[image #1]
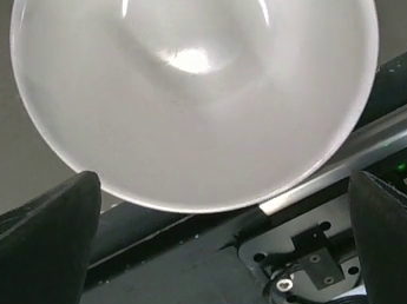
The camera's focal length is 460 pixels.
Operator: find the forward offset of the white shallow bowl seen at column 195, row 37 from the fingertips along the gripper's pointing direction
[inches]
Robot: Something like 2.7 inches.
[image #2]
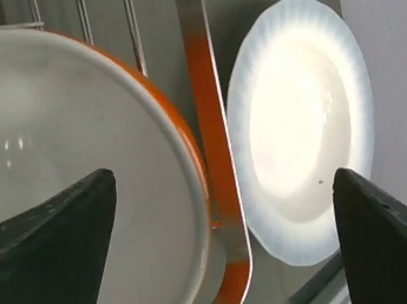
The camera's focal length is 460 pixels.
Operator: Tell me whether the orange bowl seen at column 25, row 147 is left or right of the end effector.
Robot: Looks like left.
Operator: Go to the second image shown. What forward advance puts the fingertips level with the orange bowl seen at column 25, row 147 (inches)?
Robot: 1.0 inches more.
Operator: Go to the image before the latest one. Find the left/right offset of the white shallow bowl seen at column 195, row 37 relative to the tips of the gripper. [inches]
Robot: 0.5 inches to the left, roughly.
